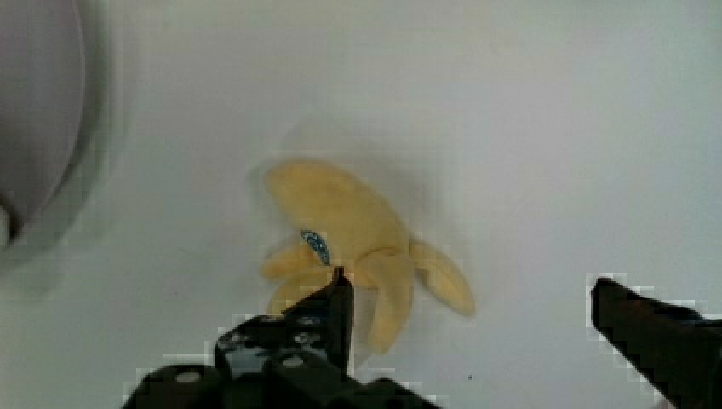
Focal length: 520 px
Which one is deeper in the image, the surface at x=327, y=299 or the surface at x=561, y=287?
The surface at x=561, y=287 is further away.
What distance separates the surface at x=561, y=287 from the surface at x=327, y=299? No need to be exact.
Somewhere around 16 cm.
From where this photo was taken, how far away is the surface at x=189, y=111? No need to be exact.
It's 28 cm away.
